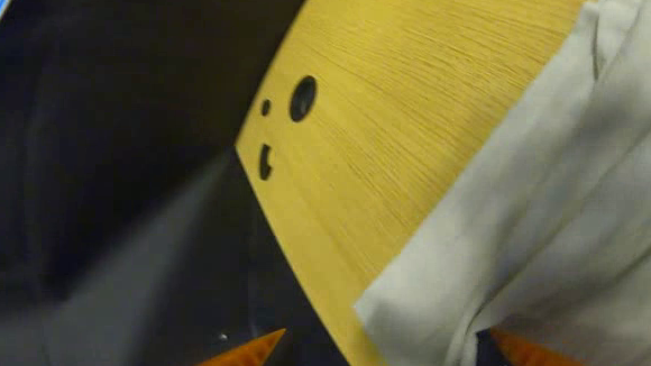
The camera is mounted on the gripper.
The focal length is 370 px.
<question>Who is nearer to the camera, the surface at (81, 82) or the surface at (478, 61)?</question>
<answer>surface at (478, 61)</answer>
<question>How far off is the surface at (454, 199) from the surface at (388, 229), in m?</question>
<answer>0.066</answer>
<question>what is distance of the surface at (388, 229) to the camera
In m, please.</question>
<answer>0.263</answer>
